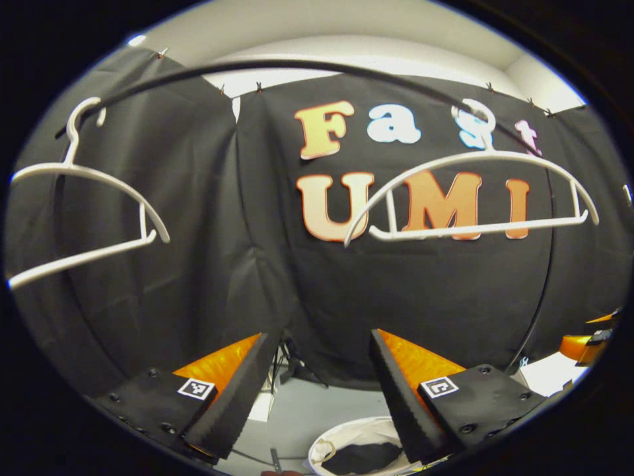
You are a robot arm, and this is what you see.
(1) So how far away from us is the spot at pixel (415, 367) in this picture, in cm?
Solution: Somewhere near 8.1 centimetres.
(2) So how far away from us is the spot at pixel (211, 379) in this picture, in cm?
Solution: Somewhere near 7.2 centimetres.
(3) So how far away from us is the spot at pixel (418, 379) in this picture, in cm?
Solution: Somewhere near 7.0 centimetres.
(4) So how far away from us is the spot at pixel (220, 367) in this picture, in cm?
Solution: Somewhere near 8.5 centimetres.
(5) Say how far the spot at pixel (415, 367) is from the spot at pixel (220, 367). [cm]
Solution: Approximately 10.2 centimetres.
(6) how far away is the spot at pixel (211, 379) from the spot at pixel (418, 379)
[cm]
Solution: roughly 10.0 centimetres
